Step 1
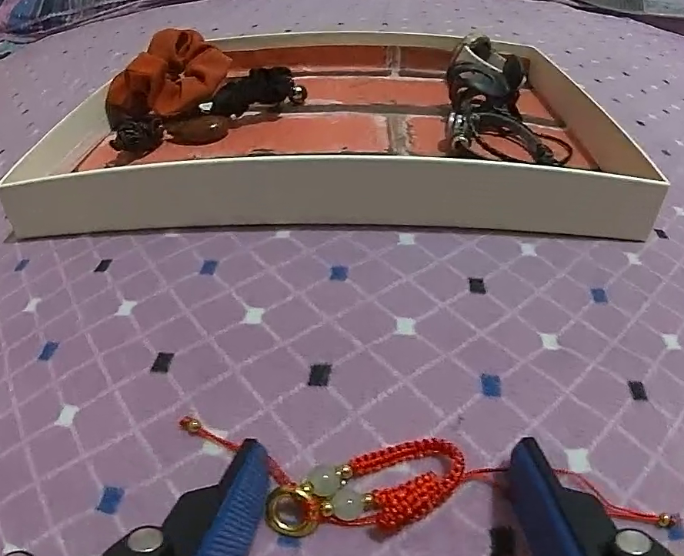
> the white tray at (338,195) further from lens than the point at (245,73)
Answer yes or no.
no
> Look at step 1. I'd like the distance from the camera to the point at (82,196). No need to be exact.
200 mm
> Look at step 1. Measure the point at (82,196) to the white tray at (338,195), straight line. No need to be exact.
121 mm
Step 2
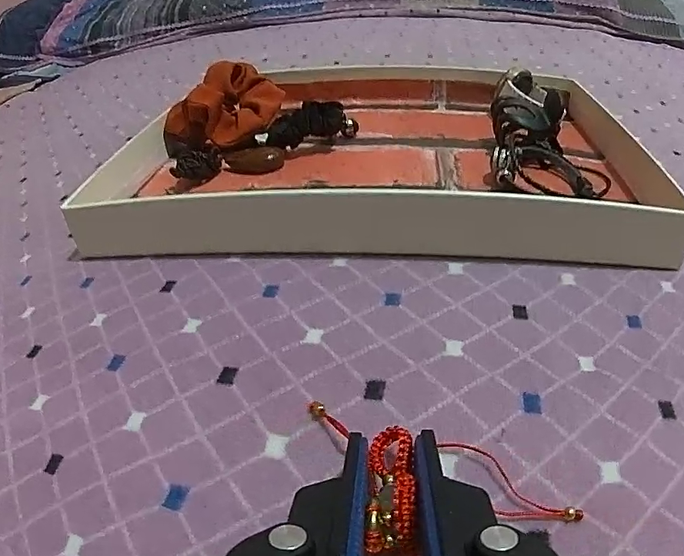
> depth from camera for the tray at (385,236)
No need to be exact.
216 mm
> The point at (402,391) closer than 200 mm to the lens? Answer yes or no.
yes
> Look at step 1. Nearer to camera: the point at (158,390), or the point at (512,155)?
the point at (158,390)
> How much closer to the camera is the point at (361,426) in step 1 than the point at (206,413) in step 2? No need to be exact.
24 mm
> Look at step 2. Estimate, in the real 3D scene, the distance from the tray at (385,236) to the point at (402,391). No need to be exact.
82 mm
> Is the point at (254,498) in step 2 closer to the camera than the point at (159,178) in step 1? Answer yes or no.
yes
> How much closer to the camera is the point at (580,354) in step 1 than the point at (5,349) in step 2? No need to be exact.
43 mm
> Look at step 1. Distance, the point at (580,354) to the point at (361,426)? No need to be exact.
81 mm
